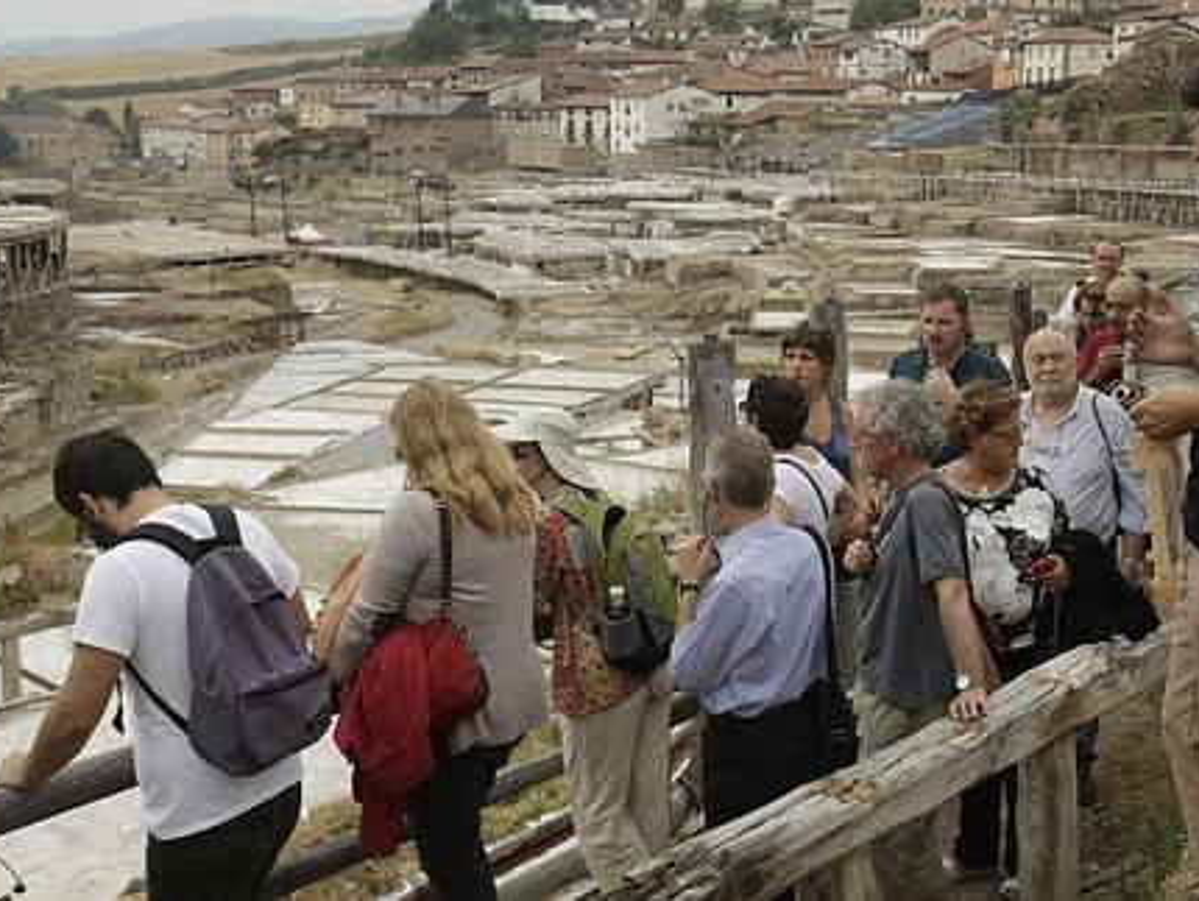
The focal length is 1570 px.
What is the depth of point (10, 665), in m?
9.172
